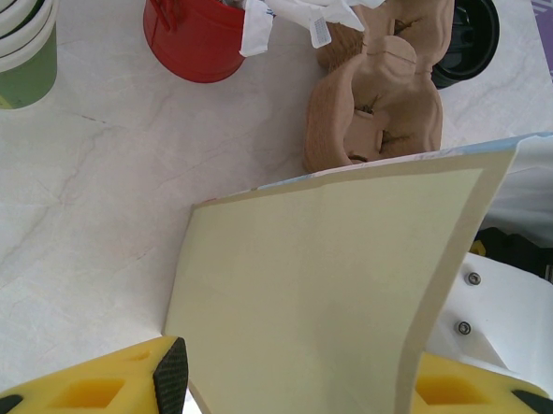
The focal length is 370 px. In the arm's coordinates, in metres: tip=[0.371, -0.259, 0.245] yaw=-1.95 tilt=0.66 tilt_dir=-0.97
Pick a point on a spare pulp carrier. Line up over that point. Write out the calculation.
Spare pulp carrier: pixel (380, 93)
Going straight down, the gripper lands at: (153, 280)
Gap right in the picture ~ 0.172 m
Gap up in the picture ~ 0.155 m
Picture right, in the arm's axes = (cos(yaw), sin(yaw)) = (cos(-1.95), sin(-1.95)) = (-0.370, -0.929)
Picture up, in the arm's axes = (-sin(yaw), cos(yaw)) = (0.929, -0.370)
Move = gap right * picture right + gap up * picture up = 0.172 * (-0.370, -0.929) + 0.155 * (0.929, -0.370) = (0.080, -0.217) m
Goal = tip + move = (0.371, -0.259) + (0.080, -0.217) = (0.451, -0.476) m
Distance to move = sqrt(0.080**2 + (-0.217)**2) = 0.231 m
Already lined up (within 0.02 m)? 0.231 >= 0.02, so no
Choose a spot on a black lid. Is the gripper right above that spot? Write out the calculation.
Black lid: pixel (469, 33)
Going straight down, the gripper lands at: (153, 280)
Gap right in the picture ~ 0.308 m
Gap up in the picture ~ 0.249 m
Picture right, in the arm's axes = (cos(yaw), sin(yaw)) = (cos(-1.95), sin(-1.95)) = (-0.370, -0.929)
Picture up, in the arm's axes = (-sin(yaw), cos(yaw)) = (0.929, -0.370)
Move = gap right * picture right + gap up * picture up = 0.308 * (-0.370, -0.929) + 0.249 * (0.929, -0.370) = (0.117, -0.378) m
Goal = tip + move = (0.371, -0.259) + (0.117, -0.378) = (0.488, -0.637) m
Distance to move = sqrt(0.117**2 + (-0.378)**2) = 0.396 m
Lined up (within 0.02 m)? 0.396 >= 0.02, so no
